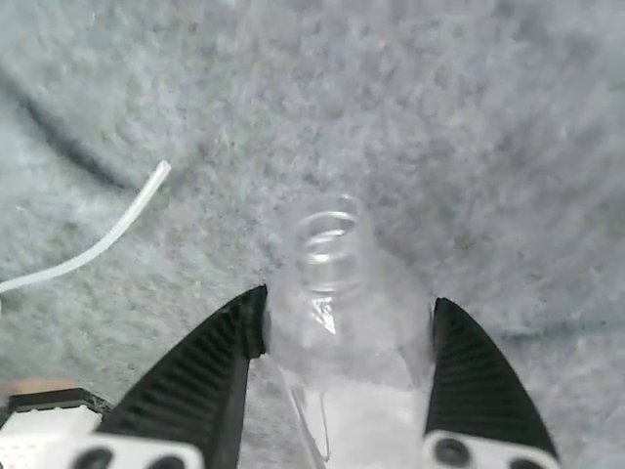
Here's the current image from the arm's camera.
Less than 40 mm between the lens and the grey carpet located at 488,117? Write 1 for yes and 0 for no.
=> 0
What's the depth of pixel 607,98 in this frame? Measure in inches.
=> 3.7 in.
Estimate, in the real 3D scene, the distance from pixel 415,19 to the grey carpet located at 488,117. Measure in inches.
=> 1.1 in.
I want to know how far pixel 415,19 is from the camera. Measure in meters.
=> 0.091 m.
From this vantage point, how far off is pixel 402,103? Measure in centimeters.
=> 10.1 cm.
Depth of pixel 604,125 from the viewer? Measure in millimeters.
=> 97 mm.
